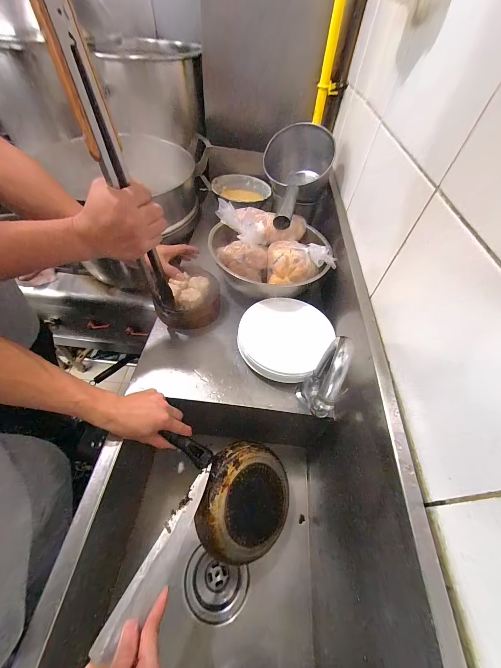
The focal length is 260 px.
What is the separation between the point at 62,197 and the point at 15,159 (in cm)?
7.7

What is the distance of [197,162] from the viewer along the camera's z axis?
777mm

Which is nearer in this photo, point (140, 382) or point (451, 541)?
point (451, 541)

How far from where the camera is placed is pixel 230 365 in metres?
0.506

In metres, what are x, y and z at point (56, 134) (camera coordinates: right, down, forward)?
(-0.596, -0.614, 0.790)

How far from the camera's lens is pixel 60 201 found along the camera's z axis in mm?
464

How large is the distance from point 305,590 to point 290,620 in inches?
1.90

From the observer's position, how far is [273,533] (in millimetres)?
471

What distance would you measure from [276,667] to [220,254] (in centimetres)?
73.1

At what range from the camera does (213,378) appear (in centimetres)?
48.8

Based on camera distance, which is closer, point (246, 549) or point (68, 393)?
point (68, 393)

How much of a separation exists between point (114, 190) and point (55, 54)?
0.119 metres

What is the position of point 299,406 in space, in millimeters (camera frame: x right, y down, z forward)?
(91, 134, 476)

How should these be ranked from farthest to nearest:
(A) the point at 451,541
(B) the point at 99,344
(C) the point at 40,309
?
(B) the point at 99,344 → (C) the point at 40,309 → (A) the point at 451,541

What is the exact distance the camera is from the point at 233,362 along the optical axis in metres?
0.510

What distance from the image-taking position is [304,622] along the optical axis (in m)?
0.433

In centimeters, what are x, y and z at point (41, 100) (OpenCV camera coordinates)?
(-58.5, -65.3, 72.0)

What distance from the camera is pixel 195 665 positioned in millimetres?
432

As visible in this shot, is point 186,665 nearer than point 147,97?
Yes

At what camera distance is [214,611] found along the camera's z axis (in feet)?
1.483

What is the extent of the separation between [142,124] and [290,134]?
435 mm

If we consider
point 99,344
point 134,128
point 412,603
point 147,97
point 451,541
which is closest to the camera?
point 451,541

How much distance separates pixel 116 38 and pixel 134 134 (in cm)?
23.3
